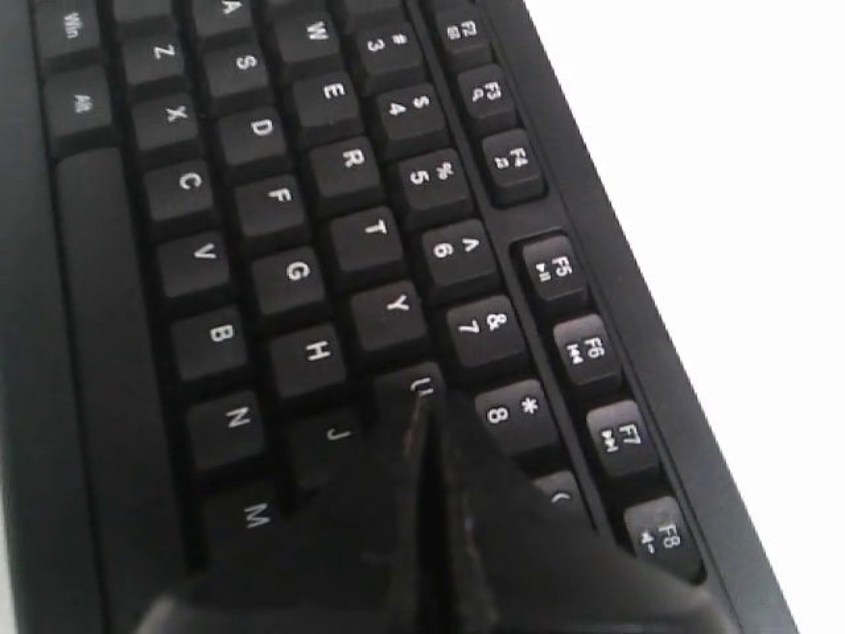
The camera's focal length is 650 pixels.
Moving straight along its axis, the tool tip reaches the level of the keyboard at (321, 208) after 48 millimeters.
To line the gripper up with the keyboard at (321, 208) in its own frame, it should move 24 millimeters left and 39 millimeters up.
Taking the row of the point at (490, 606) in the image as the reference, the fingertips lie above it.
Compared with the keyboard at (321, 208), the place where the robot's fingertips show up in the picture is lower.
